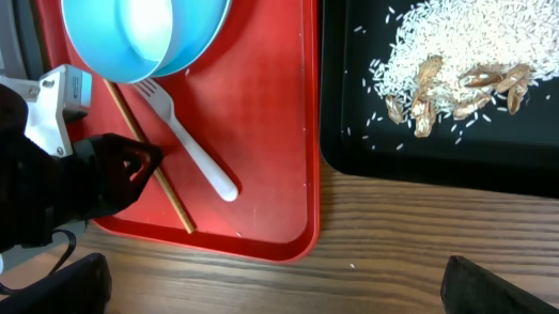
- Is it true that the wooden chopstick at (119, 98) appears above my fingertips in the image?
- Yes.
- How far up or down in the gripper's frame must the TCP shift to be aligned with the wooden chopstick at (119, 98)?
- 38mm down.
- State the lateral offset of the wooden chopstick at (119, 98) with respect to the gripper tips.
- 169mm to the left.
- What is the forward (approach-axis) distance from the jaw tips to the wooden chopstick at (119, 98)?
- 283mm.
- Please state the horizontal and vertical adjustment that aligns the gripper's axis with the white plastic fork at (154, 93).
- 125mm to the left; 27mm down.
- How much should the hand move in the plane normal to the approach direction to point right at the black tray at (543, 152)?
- 196mm to the right; 39mm down.
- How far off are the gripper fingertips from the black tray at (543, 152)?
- 255mm.
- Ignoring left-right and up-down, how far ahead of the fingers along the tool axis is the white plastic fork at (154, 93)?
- 268mm.
